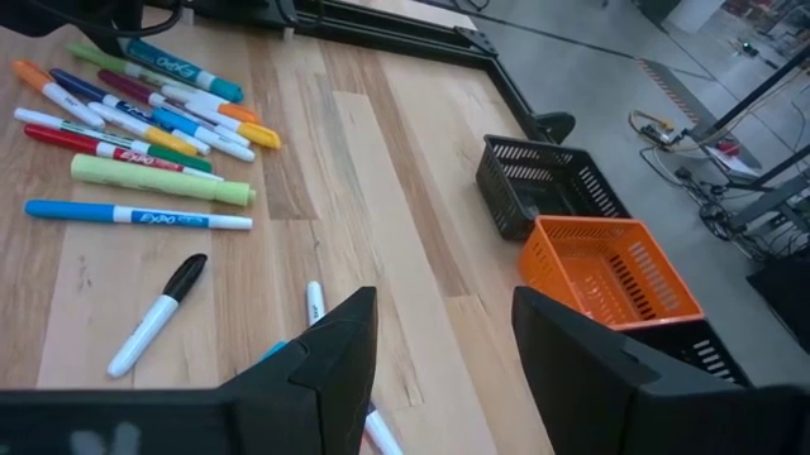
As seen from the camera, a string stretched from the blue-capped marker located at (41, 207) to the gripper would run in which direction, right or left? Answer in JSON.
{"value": "right"}
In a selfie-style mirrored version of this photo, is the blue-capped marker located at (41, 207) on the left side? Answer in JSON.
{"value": "no"}
